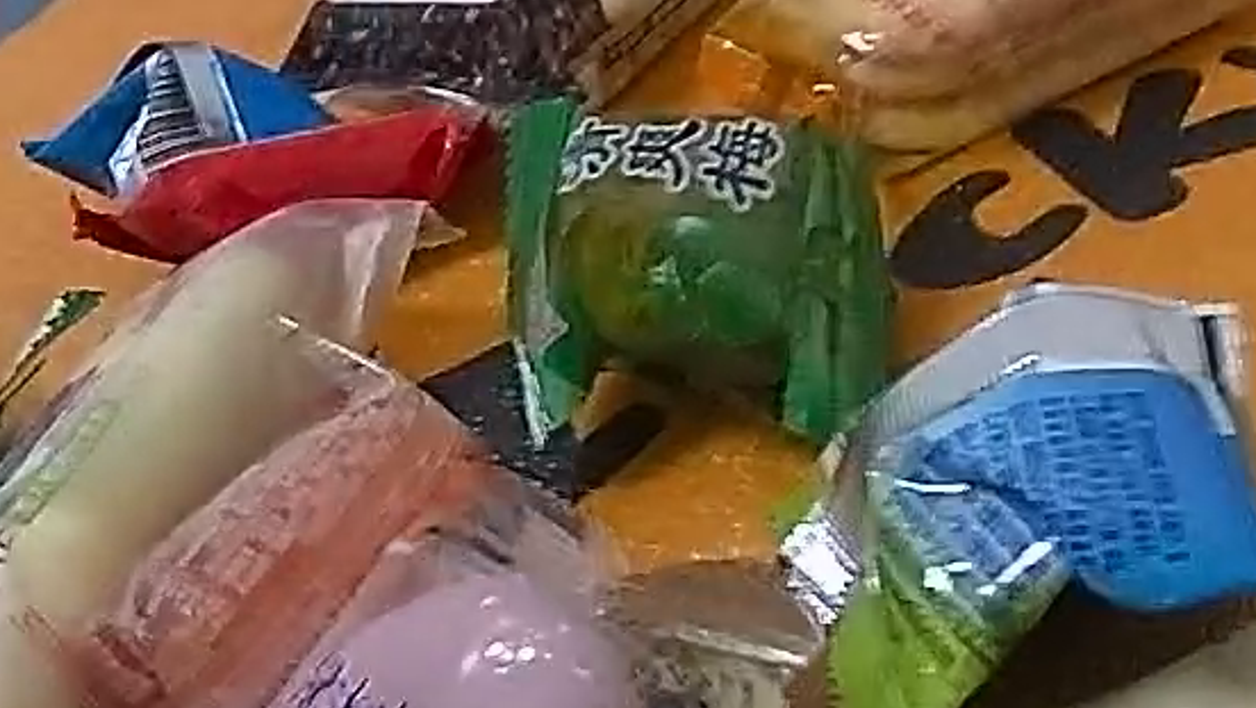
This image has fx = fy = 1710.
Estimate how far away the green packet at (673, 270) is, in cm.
22.2
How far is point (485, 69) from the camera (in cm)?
27.5
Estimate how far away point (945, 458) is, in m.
0.171
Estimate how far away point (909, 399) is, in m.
0.179
